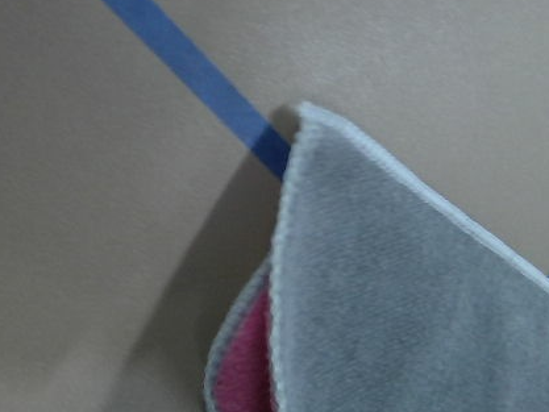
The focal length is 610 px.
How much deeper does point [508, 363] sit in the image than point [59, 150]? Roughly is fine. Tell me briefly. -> Point [508, 363] is 0.09 m farther back.
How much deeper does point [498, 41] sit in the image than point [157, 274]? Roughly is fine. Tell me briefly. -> Point [498, 41] is 0.06 m farther back.
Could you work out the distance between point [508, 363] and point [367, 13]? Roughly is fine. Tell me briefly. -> Roughly 0.14 m in a straight line.
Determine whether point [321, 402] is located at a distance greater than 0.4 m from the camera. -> No
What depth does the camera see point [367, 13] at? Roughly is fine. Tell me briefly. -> Point [367, 13] sits about 0.20 m away.
